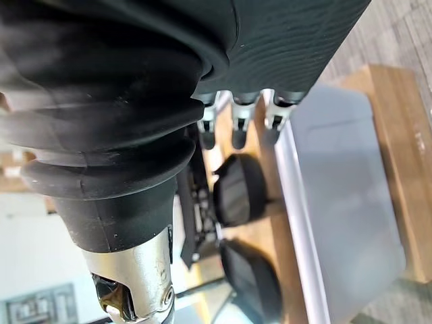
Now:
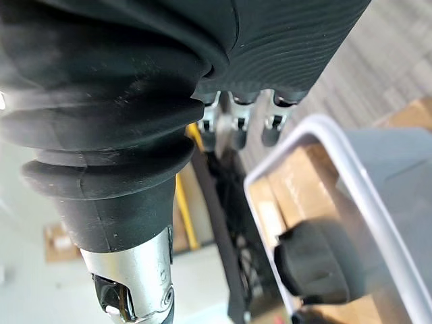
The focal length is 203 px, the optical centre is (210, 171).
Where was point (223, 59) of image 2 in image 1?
on the gripper
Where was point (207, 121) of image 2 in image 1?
on the gripper
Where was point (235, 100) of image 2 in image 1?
on the gripper
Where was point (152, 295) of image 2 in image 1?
on the gripper
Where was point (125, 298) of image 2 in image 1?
on the gripper
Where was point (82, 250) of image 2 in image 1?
on the gripper
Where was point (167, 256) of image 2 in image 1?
on the gripper
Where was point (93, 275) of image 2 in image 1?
on the gripper
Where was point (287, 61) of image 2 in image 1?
on the gripper
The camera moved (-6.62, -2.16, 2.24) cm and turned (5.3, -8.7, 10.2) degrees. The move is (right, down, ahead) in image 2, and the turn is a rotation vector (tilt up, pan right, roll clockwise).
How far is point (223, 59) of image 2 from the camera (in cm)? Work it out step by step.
In image 1: it moves with the camera, so can't triangulate
Depth by eye ≈ 6.4 cm
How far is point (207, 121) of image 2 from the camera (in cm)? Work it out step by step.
In image 1: it moves with the camera, so can't triangulate
Depth by eye ≈ 15.9 cm
